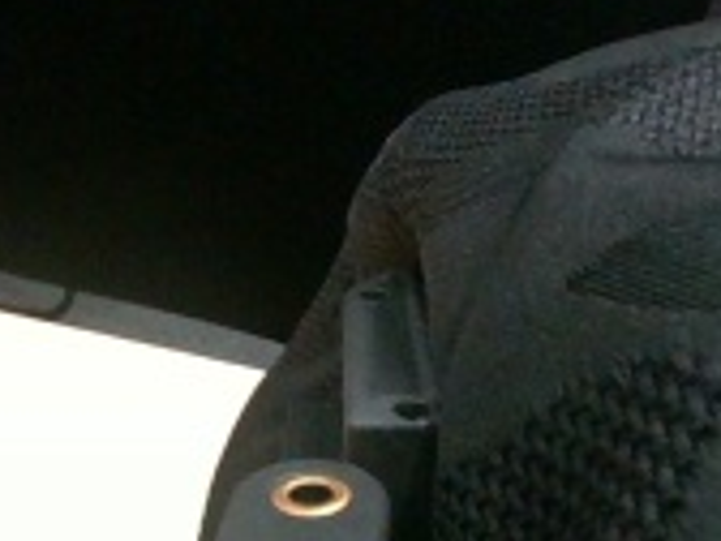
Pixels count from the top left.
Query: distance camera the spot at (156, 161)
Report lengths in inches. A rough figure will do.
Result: 51in
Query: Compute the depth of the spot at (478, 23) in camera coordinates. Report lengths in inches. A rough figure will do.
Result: 41in
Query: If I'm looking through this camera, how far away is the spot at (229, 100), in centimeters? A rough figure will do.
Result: 121cm
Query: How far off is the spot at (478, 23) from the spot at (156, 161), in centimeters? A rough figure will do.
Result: 50cm
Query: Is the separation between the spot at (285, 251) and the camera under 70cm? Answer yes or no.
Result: No
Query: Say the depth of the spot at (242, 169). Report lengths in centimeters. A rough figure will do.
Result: 125cm
